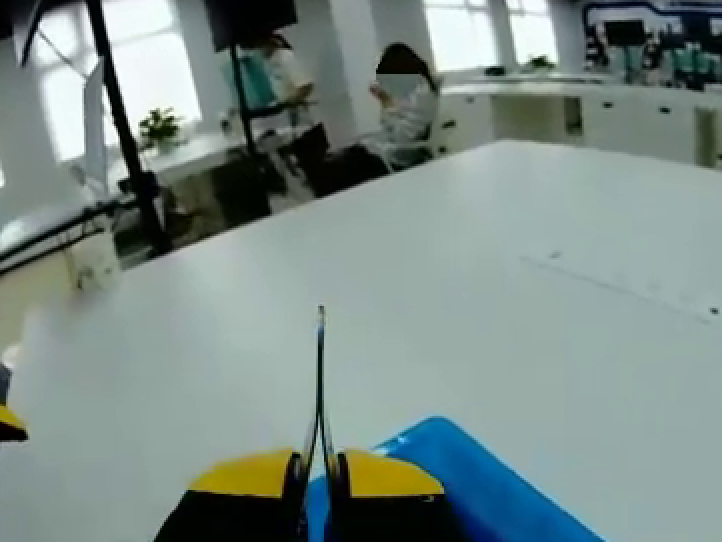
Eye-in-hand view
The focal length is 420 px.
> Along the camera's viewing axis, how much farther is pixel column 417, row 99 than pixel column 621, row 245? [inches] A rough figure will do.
59in
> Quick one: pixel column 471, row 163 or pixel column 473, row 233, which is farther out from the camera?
Pixel column 471, row 163
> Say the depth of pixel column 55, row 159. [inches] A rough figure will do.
125in
